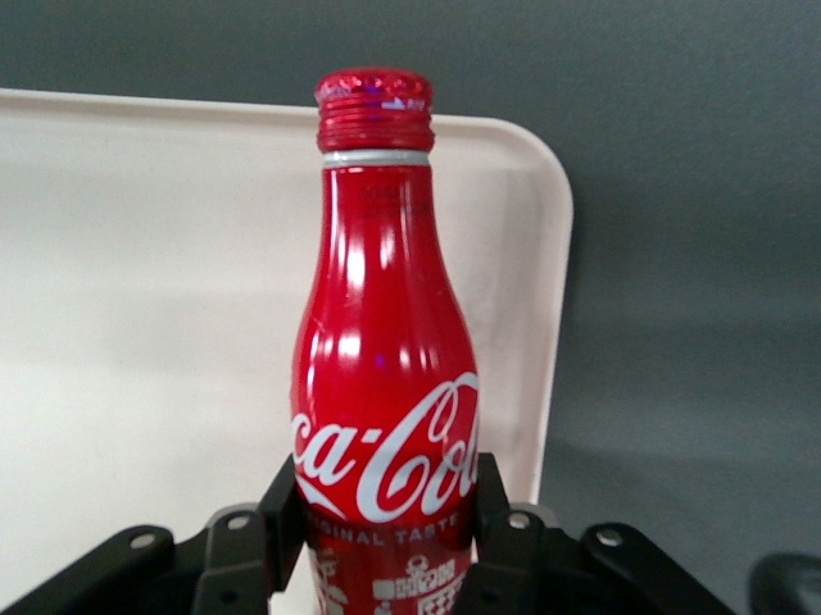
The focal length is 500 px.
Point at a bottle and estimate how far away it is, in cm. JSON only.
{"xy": [386, 385], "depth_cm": 11.0}
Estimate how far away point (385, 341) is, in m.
0.111
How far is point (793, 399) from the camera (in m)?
0.190
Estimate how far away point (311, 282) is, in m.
0.207
